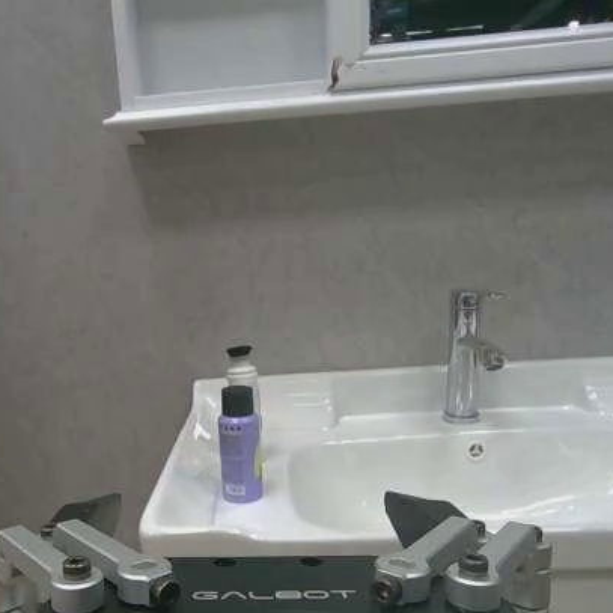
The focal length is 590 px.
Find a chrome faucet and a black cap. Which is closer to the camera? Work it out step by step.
Chrome faucet: at (470, 353), depth ≈ 81.9 cm
Black cap: at (237, 398), depth ≈ 61.1 cm
Depths: 61.1 < 81.9
Closer to the camera: black cap
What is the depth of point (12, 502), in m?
1.003
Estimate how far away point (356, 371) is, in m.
0.909
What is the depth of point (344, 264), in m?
0.884
